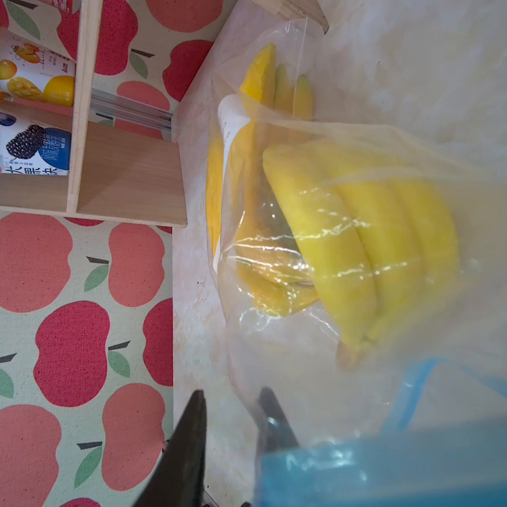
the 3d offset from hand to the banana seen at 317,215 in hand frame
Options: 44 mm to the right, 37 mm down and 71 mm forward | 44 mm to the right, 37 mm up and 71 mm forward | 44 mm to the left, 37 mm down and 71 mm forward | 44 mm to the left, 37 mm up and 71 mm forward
44 mm to the right, 37 mm up and 71 mm forward

